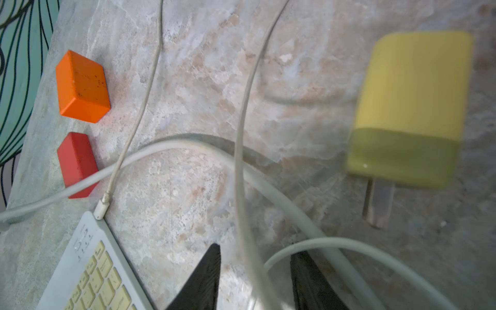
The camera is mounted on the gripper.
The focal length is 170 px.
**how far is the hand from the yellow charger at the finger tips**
That's about 0.085 meters.

